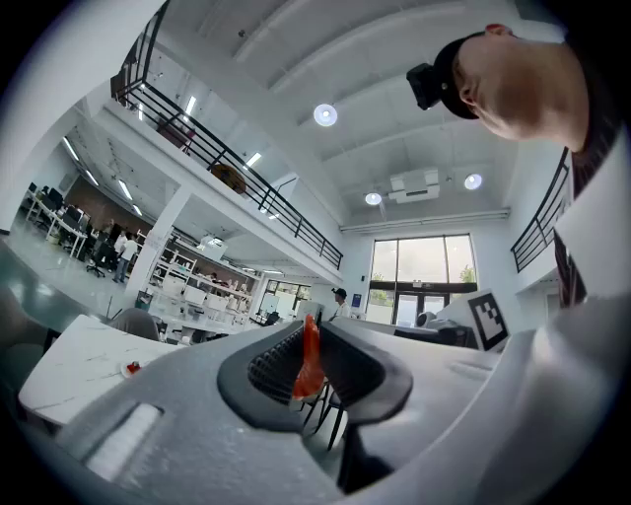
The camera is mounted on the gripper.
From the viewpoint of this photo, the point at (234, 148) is 4.304 meters away.
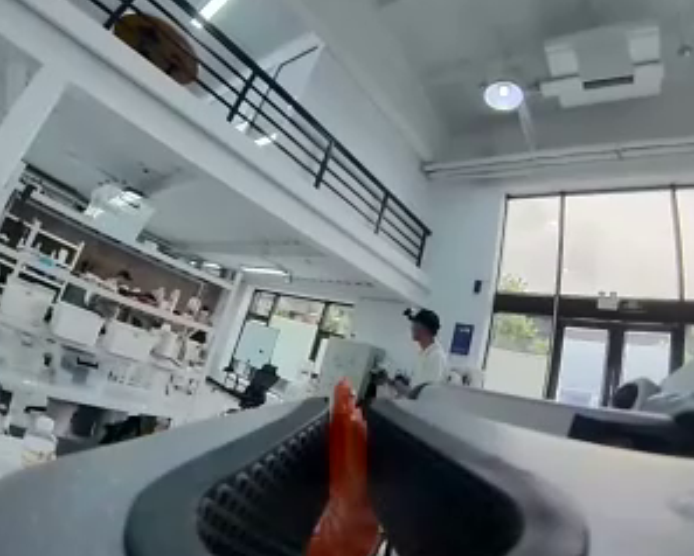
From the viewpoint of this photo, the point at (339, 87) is 4.150 meters away.
